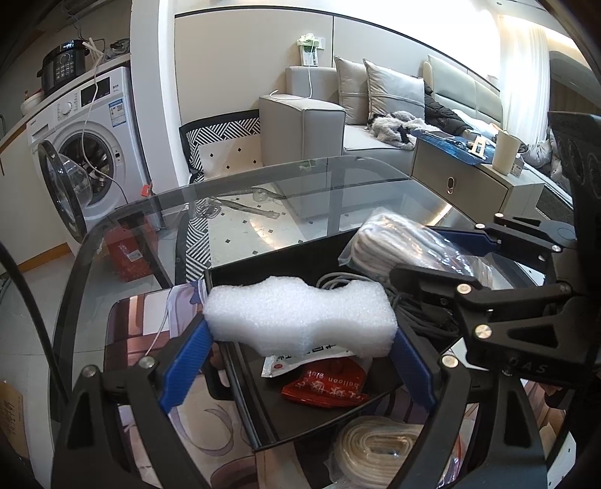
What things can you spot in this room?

I can see a gripper holding white foam, a black box with packets and cables, a glass table, a washing machine, a sofa with cushions and a cabinet.

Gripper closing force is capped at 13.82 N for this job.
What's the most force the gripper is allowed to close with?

The gripper's closing force is capped at 13.82 N.

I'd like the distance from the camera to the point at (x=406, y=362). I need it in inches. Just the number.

3.2

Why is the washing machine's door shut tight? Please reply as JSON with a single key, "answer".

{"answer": "The washing machine's door isn't shut; it is hanging open."}

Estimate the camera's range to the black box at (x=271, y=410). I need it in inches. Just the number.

5.5

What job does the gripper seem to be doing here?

Packing or unpacking a box

